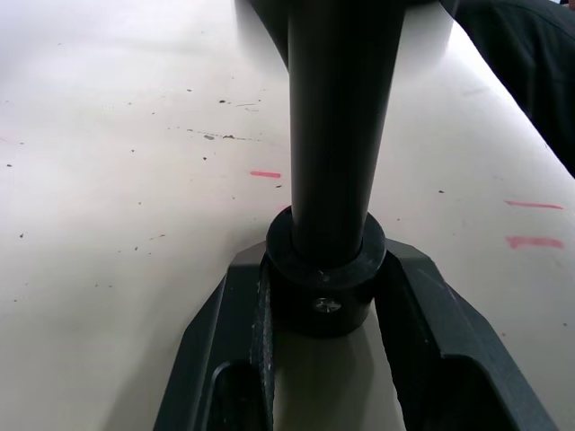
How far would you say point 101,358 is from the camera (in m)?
0.09

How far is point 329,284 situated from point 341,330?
0.02m

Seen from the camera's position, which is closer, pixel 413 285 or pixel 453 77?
pixel 413 285

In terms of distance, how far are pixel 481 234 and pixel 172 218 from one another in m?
0.11

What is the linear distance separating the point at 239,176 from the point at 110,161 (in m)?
0.05

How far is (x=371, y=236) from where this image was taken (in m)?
0.08

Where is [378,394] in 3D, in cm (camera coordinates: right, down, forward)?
(2.1, 4.3, 8.4)

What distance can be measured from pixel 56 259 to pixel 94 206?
0.02m

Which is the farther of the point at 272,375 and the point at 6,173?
the point at 6,173

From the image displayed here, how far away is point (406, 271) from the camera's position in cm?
7.2

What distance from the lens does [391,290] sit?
7.6cm

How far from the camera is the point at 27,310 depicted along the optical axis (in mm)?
95

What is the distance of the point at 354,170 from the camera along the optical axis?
0.206 ft

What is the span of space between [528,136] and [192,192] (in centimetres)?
16.4

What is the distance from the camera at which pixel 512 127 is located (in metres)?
0.18

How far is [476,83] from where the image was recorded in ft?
0.69

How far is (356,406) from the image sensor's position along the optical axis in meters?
0.08

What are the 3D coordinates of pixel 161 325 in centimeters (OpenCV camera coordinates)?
(-3.4, 3.0, 9.4)

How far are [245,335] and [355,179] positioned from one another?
33 mm

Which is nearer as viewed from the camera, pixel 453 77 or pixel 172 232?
pixel 172 232

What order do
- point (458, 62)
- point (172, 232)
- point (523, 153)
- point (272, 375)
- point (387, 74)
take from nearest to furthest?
1. point (387, 74)
2. point (272, 375)
3. point (172, 232)
4. point (523, 153)
5. point (458, 62)

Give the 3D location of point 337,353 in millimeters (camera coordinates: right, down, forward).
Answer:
(12, 35, 89)

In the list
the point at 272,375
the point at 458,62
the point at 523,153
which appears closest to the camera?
the point at 272,375
